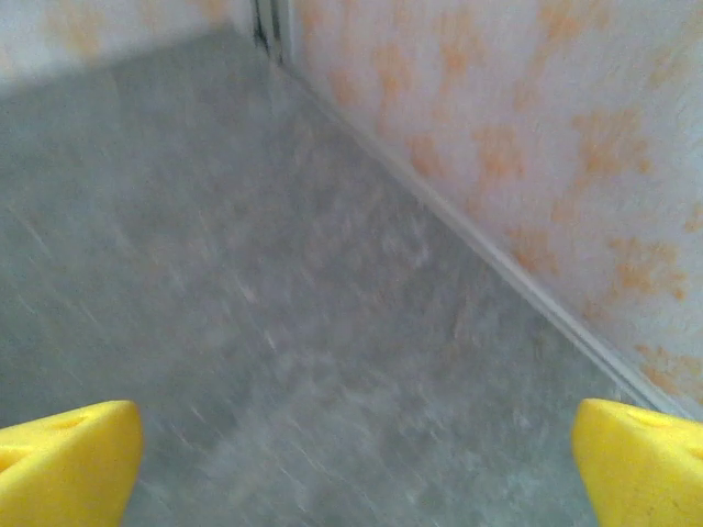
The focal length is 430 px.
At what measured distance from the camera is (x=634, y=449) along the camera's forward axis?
0.075m

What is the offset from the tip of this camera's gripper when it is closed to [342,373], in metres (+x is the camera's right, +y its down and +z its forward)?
(-0.009, 0.040, 0.189)

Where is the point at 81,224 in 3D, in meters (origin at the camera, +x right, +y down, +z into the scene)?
(-0.213, -0.028, 0.331)

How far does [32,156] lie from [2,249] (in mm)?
98

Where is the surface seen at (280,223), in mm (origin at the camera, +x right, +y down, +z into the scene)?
(-61, -29, 346)

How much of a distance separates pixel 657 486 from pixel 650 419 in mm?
13

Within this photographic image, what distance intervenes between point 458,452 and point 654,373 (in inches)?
7.58

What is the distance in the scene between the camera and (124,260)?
1.038 feet

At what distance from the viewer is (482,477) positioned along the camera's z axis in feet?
0.833

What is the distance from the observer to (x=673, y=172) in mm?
259

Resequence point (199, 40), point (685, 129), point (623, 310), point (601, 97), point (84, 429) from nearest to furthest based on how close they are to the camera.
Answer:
point (84, 429) < point (685, 129) < point (601, 97) < point (623, 310) < point (199, 40)

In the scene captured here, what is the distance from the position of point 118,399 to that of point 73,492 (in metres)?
0.219

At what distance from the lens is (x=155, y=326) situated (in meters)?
0.290

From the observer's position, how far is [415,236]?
349 mm

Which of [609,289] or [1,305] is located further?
[609,289]

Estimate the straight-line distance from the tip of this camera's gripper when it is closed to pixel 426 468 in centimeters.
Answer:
18.9

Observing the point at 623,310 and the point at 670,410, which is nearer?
the point at 670,410

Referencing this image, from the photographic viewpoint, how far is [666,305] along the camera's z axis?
0.307 meters

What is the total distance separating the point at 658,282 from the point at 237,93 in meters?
0.403

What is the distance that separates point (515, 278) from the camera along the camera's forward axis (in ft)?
1.097

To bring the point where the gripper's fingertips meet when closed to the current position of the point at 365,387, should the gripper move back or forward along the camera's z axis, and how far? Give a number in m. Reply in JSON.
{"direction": "forward", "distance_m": 0.185}

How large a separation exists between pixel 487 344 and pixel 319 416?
126mm

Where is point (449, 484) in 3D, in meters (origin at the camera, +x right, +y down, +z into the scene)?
(0.055, 0.132, 0.250)

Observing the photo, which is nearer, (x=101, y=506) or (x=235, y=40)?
(x=101, y=506)

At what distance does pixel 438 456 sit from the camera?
0.849 ft

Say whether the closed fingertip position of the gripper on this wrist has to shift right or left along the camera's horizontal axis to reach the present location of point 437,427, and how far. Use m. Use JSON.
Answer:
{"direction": "right", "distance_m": 0.051}

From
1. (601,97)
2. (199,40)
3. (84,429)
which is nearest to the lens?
(84,429)
